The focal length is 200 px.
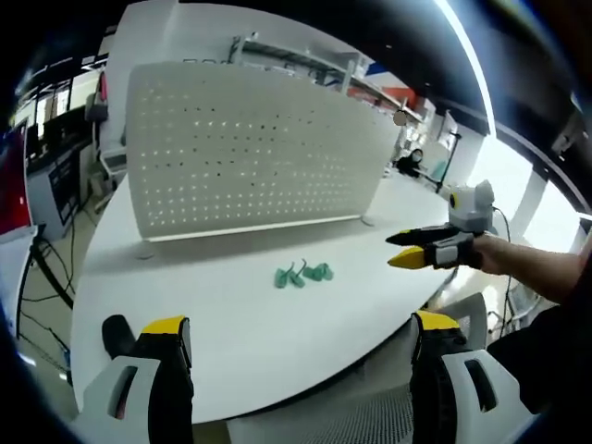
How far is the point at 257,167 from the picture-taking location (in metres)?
0.40

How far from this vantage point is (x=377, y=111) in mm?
446

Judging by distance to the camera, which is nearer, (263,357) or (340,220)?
(263,357)

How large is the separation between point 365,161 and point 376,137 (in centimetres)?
8.1

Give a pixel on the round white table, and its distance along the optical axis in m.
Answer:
[231, 314], 0.294 m

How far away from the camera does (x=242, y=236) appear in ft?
1.52

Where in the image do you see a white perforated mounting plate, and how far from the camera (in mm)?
(250, 157), 374 mm

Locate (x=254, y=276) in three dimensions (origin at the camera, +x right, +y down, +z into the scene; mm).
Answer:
(-88, 100, 378)

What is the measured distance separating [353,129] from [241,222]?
37.0cm

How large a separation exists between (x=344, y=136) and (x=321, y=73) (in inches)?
116.16

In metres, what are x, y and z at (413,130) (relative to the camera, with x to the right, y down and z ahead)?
(2.662, -2.204, 3.587)

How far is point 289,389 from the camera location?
0.21m

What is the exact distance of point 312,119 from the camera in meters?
0.38

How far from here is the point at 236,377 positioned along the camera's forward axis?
208 mm

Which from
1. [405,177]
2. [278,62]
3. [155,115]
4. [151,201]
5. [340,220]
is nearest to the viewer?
[155,115]

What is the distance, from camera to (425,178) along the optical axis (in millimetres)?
1884

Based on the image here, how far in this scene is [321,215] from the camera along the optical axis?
0.59 m

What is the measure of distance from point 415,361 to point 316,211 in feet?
1.69

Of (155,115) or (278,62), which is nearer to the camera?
(155,115)
